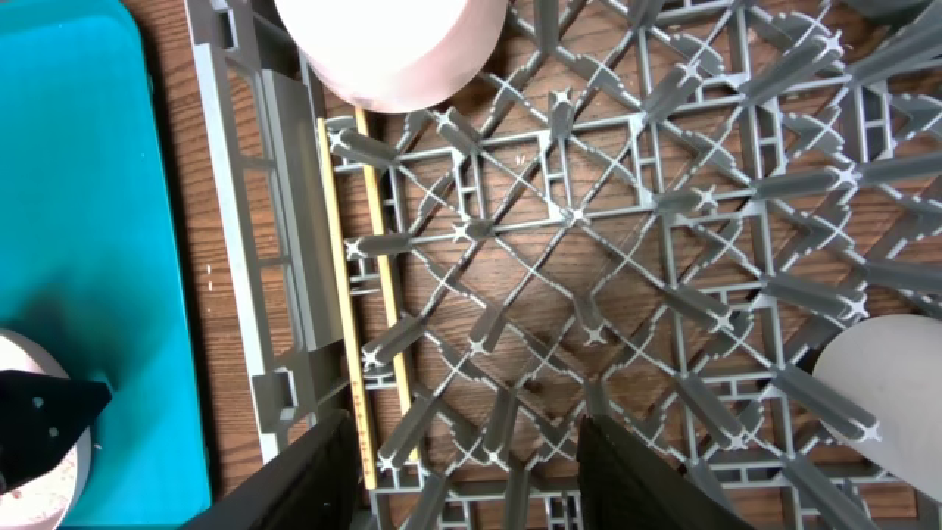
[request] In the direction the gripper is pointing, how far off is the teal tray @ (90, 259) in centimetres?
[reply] 25.4 centimeters
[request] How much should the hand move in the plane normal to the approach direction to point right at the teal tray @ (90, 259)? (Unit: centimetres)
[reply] Left: 28.8 centimeters and down: 7.6 centimeters
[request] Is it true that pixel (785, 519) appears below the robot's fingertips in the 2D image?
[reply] Yes
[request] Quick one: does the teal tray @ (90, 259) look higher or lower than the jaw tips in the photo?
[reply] Higher
